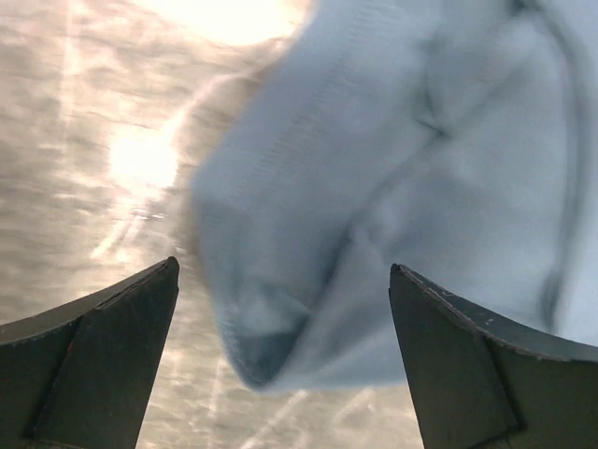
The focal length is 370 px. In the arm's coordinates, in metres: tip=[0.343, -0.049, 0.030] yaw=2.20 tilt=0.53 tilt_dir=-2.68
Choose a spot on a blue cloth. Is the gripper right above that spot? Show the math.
Blue cloth: pixel (418, 136)
Going straight down, the gripper lands at: (280, 247)
Error right in the picture ≈ 0.059 m
Error up in the picture ≈ 0.050 m
Picture right, in the arm's axes = (cos(yaw), sin(yaw)) = (cos(2.20), sin(2.20)) = (-0.589, 0.808)
Picture up, in the arm's axes = (-sin(yaw), cos(yaw)) = (-0.808, -0.589)
Move = error right · picture right + error up · picture up = 0.059 · (-0.589, 0.808) + 0.050 · (-0.808, -0.589) = (-0.075, 0.018) m
New position = tip + move = (0.343, -0.049) + (-0.075, 0.018) = (0.268, -0.031) m
Distance to move = √((-0.075)² + 0.018²) = 0.077 m
Lined up (within 0.02 m)? 0.077 ≥ 0.02, so no
